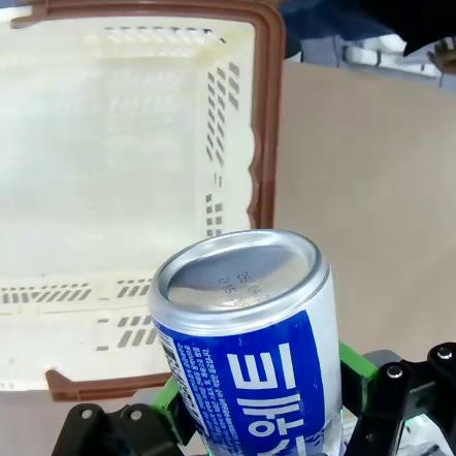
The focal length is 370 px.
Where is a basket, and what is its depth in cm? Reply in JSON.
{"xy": [93, 134], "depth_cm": 36.8}
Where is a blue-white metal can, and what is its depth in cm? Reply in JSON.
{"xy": [242, 307], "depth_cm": 8.5}
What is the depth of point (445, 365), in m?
0.092
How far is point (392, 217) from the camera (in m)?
0.519
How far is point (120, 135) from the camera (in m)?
0.377
